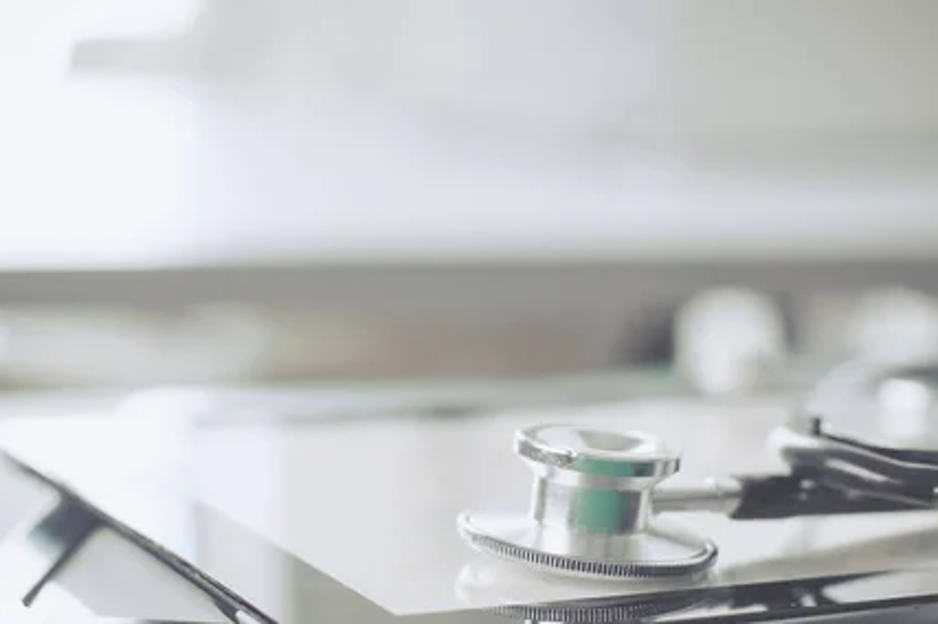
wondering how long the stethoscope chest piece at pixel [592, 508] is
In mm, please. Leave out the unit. 45
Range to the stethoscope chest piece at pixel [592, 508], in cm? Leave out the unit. 36.2
